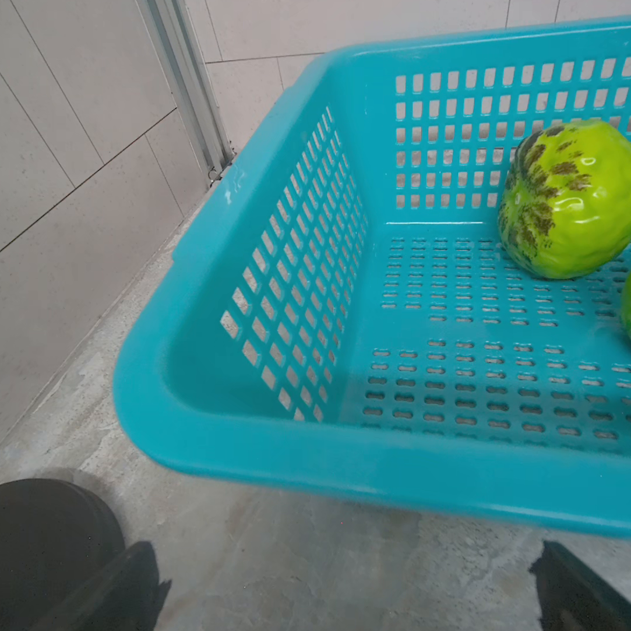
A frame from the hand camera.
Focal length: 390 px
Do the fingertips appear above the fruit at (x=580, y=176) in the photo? No.
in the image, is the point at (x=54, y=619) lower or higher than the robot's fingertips In the image, the point at (x=54, y=619) appears lower than the robot's fingertips.
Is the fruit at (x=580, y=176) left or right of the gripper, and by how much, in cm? 11.1 cm right, approximately.
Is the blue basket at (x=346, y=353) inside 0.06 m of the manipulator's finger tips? No
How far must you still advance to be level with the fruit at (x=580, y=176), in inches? Something like 5.4 in.
